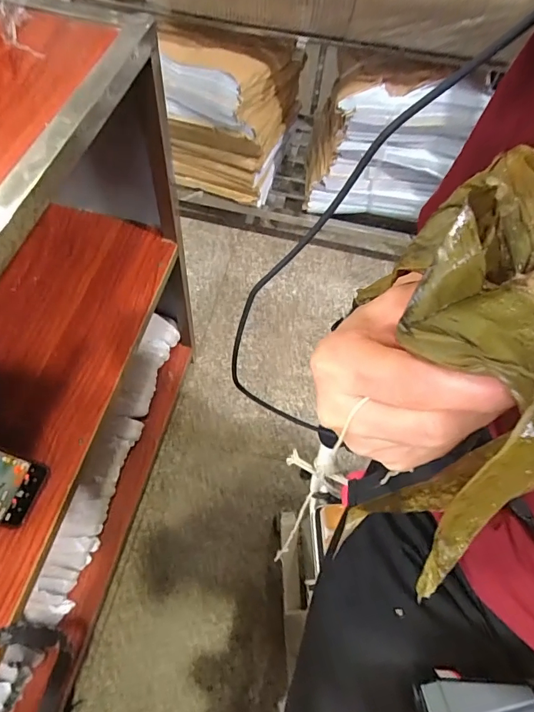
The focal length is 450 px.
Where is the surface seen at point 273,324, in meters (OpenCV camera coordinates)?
(0.017, -0.087, 1.240)

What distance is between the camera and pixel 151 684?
804 millimetres

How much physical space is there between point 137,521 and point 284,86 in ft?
3.493

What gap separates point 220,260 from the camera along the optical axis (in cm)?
130.4

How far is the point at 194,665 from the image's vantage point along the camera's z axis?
32.55 inches

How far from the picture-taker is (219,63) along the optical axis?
3.481 feet

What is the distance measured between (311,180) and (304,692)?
1174mm

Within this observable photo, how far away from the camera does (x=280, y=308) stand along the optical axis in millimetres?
1259

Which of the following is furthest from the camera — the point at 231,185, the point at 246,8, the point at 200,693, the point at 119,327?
the point at 231,185

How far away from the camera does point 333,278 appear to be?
1.348 meters

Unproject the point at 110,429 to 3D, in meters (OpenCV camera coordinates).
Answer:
(-0.301, 0.141, 0.859)

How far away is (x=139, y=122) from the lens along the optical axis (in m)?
0.544

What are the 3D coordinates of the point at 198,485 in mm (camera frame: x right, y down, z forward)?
(-155, 291, 1009)

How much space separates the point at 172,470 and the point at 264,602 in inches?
13.05

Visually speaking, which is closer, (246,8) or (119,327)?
(119,327)

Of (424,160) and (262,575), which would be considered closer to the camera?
(262,575)

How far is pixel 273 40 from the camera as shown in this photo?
98.5cm

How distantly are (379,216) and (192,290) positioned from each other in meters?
0.576

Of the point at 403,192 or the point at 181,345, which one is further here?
the point at 403,192

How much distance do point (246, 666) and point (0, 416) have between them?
645 mm

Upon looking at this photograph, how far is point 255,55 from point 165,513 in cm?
105.4

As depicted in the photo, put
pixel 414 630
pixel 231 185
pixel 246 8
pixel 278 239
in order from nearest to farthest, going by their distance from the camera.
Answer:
pixel 414 630
pixel 246 8
pixel 231 185
pixel 278 239

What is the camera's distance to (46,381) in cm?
60.5
